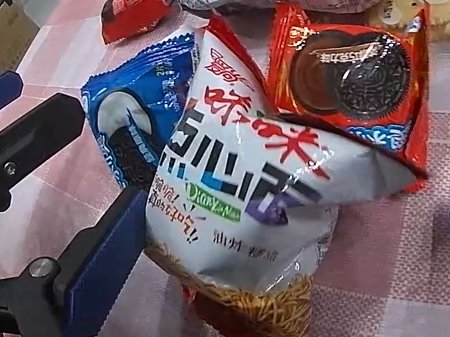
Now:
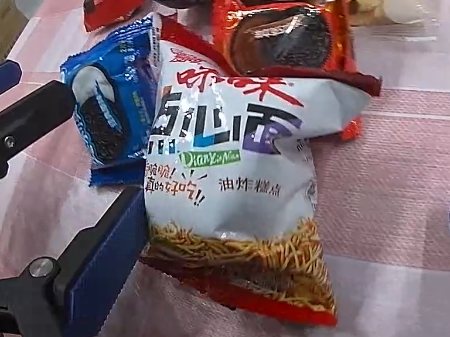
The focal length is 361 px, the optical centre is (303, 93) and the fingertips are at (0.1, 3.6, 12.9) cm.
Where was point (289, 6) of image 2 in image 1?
[361, 30]
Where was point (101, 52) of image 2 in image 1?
[133, 75]
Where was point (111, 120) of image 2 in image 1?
[148, 154]
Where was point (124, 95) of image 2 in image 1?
[163, 125]
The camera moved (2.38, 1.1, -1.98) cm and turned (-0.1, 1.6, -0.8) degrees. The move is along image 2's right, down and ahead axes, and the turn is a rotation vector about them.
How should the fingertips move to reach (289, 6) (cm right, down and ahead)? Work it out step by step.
Match in image 1: (361, 30)
Lens distortion: small
With the camera's turn undone = (361, 30) rotated by (0.1, -1.6, 0.8) degrees = (352, 30)
Disparity in x = 352 − 289 = 63 px
Pixels from centre = 352 − 303 = 49 px
Depth = (focal length × move right − pixels from centre × move ahead) / disparity = (361 × 2.38 − 49 × (-1.98)) / 63 = (859.18 − (-97.02)) / 63 = 956.2 / 63 = 15.2 cm
Right of the camera = (x − centre x) × depth / focal length = (289 − 303) × 15.2 / 361 = -0.6 cm
Down from the camera = (y − centre y) × depth / focal length = (6 − 93) × 15.2 / 361 = -3.7 cm
Offset = (right, down, depth) − fingertips = (-0.6, -3.7, 15.2) − (0.1, 3.6, 12.9) = (-0.7, -7.3, 2.3) cm
Between the fingers? no
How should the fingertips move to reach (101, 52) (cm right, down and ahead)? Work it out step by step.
Match in image 1: (133, 75)
Lens distortion: too large to triangulate
Depth ≈ 15.3 cm
Right of the camera ≈ -9.7 cm
Down from the camera ≈ -2.0 cm
Offset = (right, down, depth) − fingertips = (-9.7, -2.0, 15.3) − (0.1, 3.6, 12.9) = (-9.8, -5.6, 2.4) cm
Between the fingers? no
